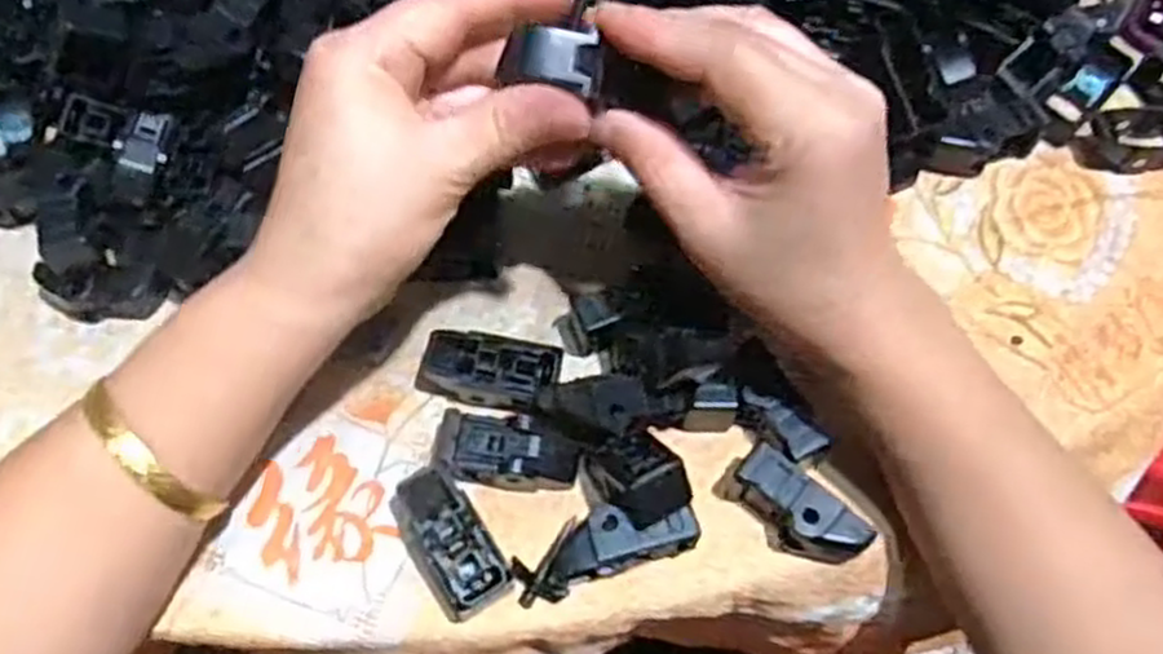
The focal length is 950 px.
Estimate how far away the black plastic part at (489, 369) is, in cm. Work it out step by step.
Opposite edges: (422, 355), (557, 382)
Actual size: about 5.1 cm
Size in pixels = sqrt((557 - 422)^2 + (382 - 355)^2) = 138 px
Distance from the camera = focal length * actual size / size in pixels = 950 * 5.1 / 138 = 35.1 cm
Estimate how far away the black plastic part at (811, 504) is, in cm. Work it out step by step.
Opposite edges: (741, 460), (856, 556)
Actual size: about 5.2 cm
Size in pixels = sqrt((856 - 741)^2 + (556 - 460)^2) = 150 px
Distance from the camera = focal length * actual size / size in pixels = 950 * 5.2 / 150 = 32.9 cm
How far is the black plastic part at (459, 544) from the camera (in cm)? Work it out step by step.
Opposite edges: (408, 477), (487, 606)
Actual size: about 5.2 cm
Size in pixels = sqrt((487 - 408)^2 + (606 - 477)^2) = 151 px
Distance from the camera = focal length * actual size / size in pixels = 950 * 5.2 / 151 = 32.7 cm
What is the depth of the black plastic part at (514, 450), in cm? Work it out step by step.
Opposite edges: (433, 444), (579, 459)
Actual size: about 5.2 cm
Size in pixels = sqrt((579 - 433)^2 + (459 - 444)^2) = 147 px
Distance from the camera = focal length * actual size / size in pixels = 950 * 5.2 / 147 = 33.6 cm
